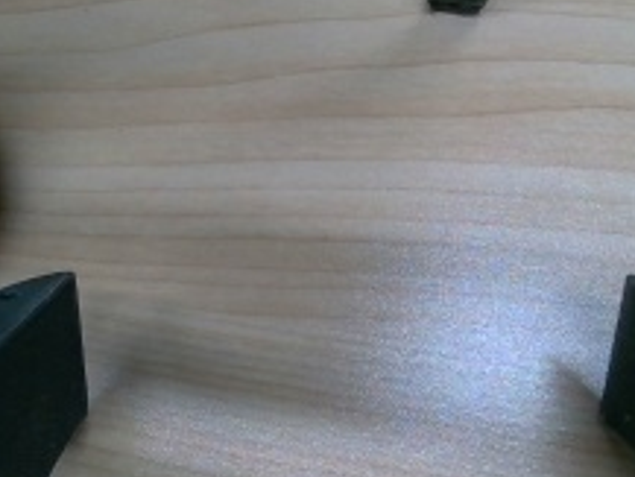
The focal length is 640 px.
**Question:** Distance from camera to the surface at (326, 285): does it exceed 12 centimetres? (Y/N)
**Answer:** N

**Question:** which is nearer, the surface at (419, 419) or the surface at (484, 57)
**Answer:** the surface at (419, 419)

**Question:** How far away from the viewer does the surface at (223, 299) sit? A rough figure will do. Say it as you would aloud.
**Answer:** six centimetres

